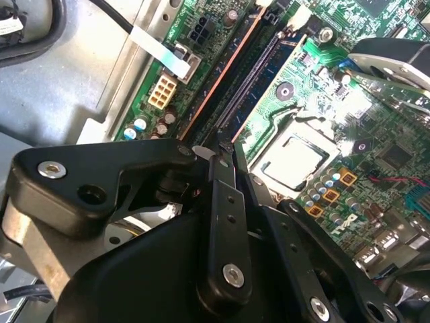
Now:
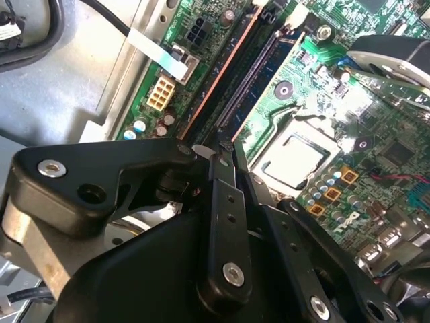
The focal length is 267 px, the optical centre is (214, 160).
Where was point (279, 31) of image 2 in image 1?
[281, 32]
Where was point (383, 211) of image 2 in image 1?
[381, 214]
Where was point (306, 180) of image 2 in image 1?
[305, 182]
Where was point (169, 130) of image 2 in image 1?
[170, 128]
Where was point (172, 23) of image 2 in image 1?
[175, 22]
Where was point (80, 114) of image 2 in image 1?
[80, 111]
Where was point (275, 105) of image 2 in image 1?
[275, 106]
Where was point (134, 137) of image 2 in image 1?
[134, 135]
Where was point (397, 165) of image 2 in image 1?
[395, 168]
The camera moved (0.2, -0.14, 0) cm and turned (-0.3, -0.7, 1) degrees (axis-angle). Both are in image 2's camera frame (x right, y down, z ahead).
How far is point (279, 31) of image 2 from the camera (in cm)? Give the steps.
Same point in image 1: (281, 32)
Lens distortion: small
Corrected for the turn = (281, 32) rotated by (0.3, 0.7, -1) degrees = (282, 29)
Shift in x = 282 - 279 = 3 px, too small to triangulate
Depth: about 14.8 cm
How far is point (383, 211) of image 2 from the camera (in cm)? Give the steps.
Same point in image 1: (381, 214)
Lens distortion: small
Corrected for the turn = (381, 214) rotated by (0.3, 0.7, -1) degrees = (386, 210)
Shift in x = 386 - 383 = 3 px, too small to triangulate
Depth: about 22.3 cm
